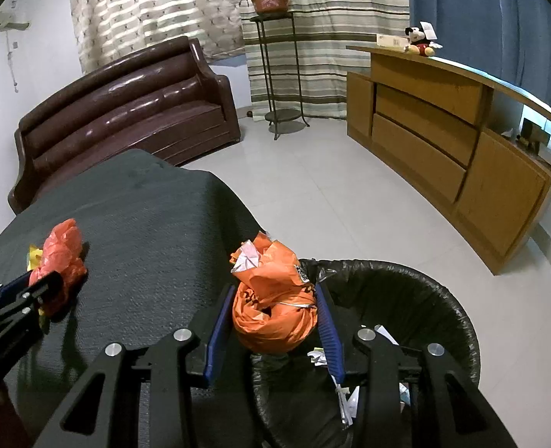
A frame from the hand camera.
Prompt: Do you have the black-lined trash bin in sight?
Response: yes

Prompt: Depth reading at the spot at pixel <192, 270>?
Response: 15.5 cm

